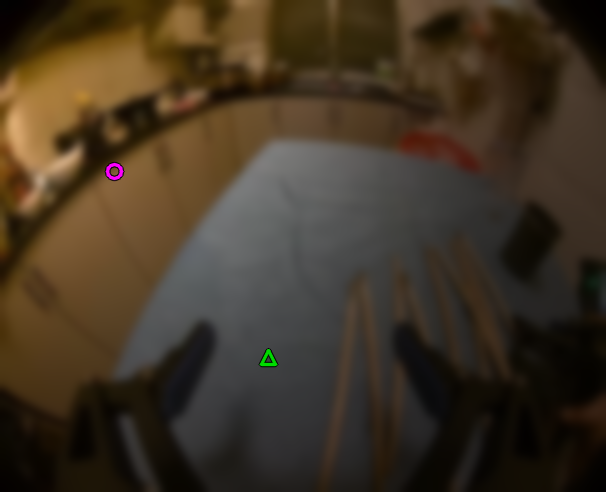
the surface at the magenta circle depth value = 61cm
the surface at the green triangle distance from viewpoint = 19cm
